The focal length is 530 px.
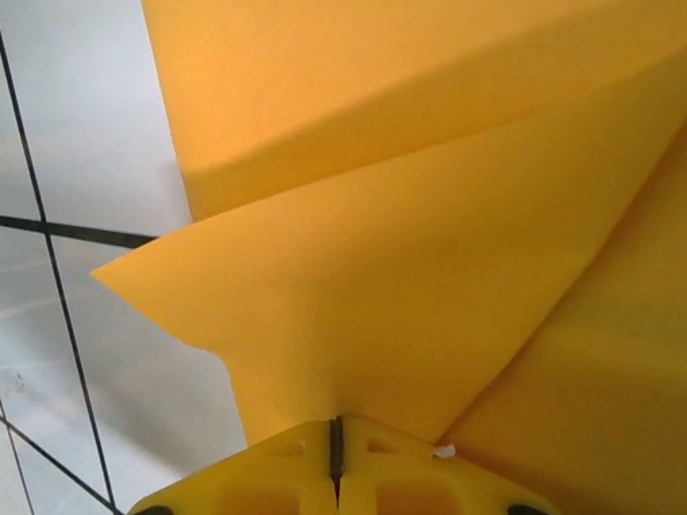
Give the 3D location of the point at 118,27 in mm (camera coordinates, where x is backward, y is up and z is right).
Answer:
(-105, 46, -45)

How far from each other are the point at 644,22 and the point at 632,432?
4.5 cm

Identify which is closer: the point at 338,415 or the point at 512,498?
the point at 512,498

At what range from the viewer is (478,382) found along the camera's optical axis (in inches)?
2.93

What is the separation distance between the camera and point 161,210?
0.370 feet

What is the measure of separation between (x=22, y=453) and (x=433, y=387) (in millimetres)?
237

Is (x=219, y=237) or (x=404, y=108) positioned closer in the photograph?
(x=404, y=108)

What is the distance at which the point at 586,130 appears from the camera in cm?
5.7

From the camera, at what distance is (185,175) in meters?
0.104

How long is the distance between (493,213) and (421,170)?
11 mm

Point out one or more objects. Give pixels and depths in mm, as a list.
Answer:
- sheet [435, 194]: 69 mm

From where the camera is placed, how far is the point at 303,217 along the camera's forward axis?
0.084 metres

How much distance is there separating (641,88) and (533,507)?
0.154 feet

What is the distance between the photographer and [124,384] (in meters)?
0.148

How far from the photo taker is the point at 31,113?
139 mm

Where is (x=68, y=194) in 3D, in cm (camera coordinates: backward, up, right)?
(-13.8, 1.7, -7.3)

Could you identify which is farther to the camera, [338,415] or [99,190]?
[99,190]

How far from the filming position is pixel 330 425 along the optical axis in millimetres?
87
